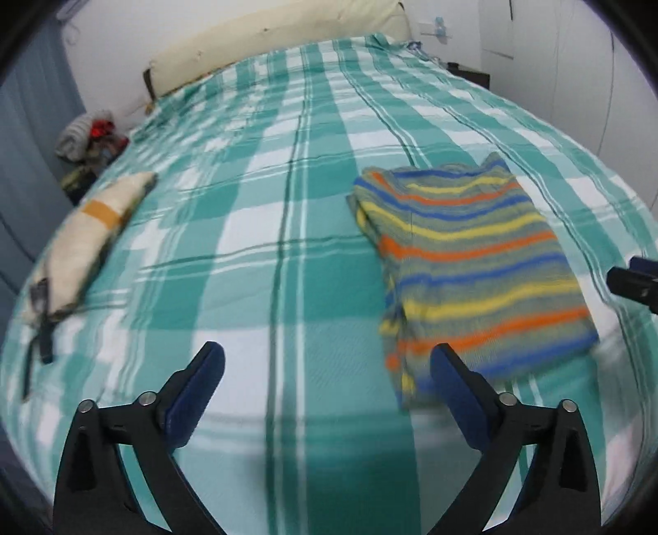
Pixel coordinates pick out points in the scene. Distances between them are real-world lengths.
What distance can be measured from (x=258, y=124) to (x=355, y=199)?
492 mm

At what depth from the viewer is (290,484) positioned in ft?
0.41

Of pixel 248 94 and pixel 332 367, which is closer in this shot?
pixel 332 367

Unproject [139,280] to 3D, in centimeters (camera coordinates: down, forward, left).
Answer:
(0.9, 26.9, 24.7)

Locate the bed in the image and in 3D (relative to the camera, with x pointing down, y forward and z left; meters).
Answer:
(263,230), at (-0.049, 0.282, 0.072)

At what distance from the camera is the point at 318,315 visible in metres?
0.20

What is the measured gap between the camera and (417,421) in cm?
13.9

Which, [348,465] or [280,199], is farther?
[280,199]

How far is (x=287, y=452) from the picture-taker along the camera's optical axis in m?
0.14

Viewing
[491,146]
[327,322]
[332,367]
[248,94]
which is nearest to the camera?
[332,367]

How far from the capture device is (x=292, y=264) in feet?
0.80

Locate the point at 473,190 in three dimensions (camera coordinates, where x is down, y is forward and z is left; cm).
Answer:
(-9.5, 24.7, -16.9)

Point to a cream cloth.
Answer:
(90, 230)

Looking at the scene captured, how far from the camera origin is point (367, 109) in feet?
1.69

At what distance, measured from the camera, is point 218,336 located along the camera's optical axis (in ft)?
0.68

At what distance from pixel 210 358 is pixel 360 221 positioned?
0.20 meters

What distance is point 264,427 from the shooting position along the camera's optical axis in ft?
0.51

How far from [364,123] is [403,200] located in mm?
296

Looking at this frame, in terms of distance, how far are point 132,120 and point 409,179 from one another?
2184mm
